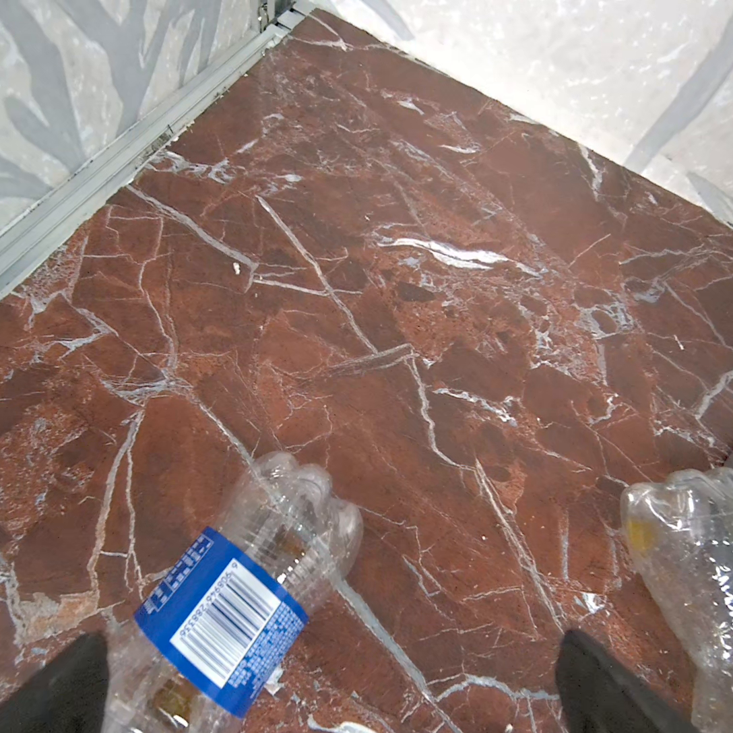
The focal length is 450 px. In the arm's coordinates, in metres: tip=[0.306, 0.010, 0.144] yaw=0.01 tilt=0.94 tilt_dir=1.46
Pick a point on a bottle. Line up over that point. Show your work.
Bottle: pixel (195, 655)
Where the gripper would land: (286, 656)
Error right in the image ~ -0.033 m
Error up in the image ~ 0.000 m
Image right, in the arm's axes = (cos(yaw), sin(yaw)) = (cos(0.01), sin(0.01)) = (1.000, 0.010)
Image up, in the arm's axes = (-sin(yaw), cos(yaw)) = (-0.010, 1.000)
Move = error right * image right + error up * image up = -0.033 * (1.000, 0.010) + 0.000 * (-0.010, 1.000) = (-0.033, 0.000) m
Goal = tip + move = (0.306, 0.010) + (-0.033, 0.000) = (0.273, 0.010) m
Distance to move = sqrt((-0.033)**2 + 0.000**2) = 0.033 m
Lined up to begin with (within 0.02 m)? 0.033 >= 0.02, so no
